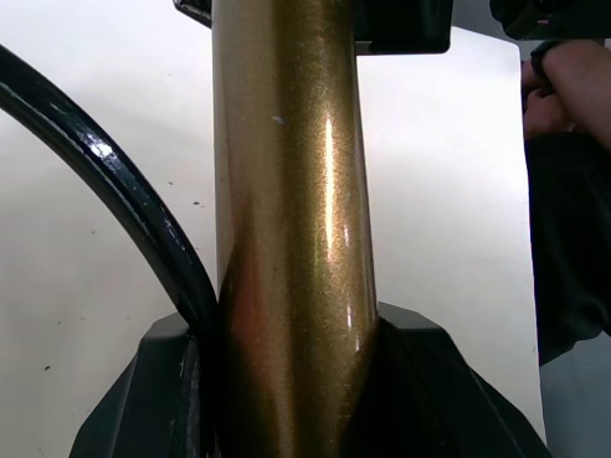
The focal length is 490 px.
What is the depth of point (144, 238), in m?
0.079
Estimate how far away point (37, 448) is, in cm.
12.5
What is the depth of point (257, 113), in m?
0.084
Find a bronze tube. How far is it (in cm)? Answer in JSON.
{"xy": [297, 281], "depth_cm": 7.5}
